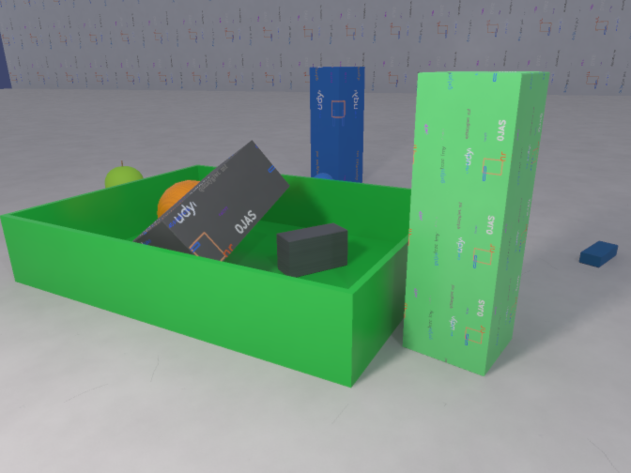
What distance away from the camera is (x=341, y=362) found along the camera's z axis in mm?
349

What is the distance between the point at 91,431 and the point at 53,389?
6.2cm

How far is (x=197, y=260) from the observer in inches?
15.27

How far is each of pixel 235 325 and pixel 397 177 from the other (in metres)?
0.68

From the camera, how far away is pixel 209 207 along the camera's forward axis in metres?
0.46

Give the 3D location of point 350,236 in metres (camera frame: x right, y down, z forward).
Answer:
(0.048, -0.001, 0.652)

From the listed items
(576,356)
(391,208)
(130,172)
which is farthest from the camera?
(130,172)

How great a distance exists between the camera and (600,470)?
0.28 m

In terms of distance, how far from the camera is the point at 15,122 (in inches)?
79.58

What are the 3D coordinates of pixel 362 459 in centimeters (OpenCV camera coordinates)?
(2.8, 13.2, 28.8)

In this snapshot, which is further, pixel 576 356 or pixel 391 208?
pixel 391 208

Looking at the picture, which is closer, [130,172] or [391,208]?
[391,208]

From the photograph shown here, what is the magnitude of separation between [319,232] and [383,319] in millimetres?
166

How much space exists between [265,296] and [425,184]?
0.470 feet

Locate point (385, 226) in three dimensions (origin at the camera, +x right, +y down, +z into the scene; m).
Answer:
(0.090, -0.013, 0.626)

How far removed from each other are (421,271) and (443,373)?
3.09 inches

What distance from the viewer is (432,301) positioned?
1.217 ft

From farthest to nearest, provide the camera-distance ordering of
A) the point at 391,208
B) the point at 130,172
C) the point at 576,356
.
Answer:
the point at 130,172, the point at 391,208, the point at 576,356

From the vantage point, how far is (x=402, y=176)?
100.2 centimetres

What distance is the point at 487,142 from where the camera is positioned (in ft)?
1.02

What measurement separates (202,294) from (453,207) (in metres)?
0.21

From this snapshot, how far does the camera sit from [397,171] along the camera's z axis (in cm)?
105.5
